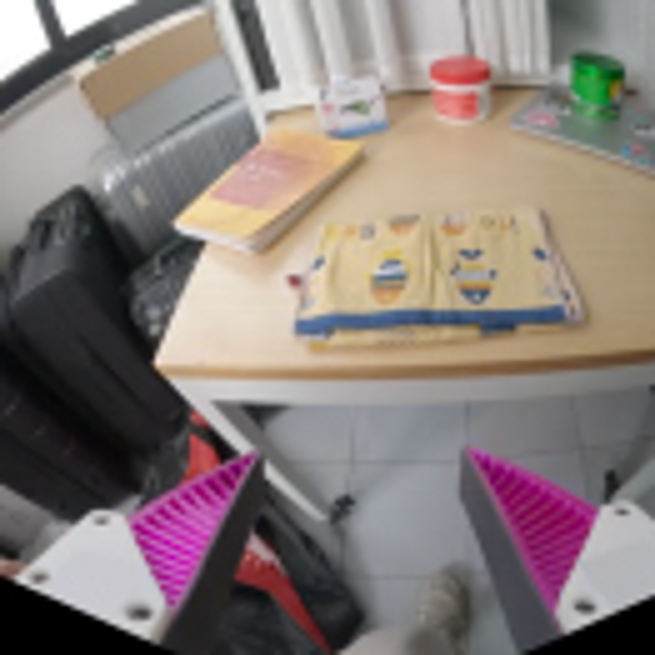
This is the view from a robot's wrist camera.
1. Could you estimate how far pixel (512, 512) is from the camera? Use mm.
I'd estimate 107 mm.
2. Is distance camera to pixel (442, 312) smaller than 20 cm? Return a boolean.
false
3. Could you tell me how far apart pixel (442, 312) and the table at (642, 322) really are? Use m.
roughly 0.192 m
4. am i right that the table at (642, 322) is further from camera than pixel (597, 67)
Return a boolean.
false
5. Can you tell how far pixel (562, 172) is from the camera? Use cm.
The depth is 47.8 cm.
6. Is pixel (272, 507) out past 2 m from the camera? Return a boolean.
false
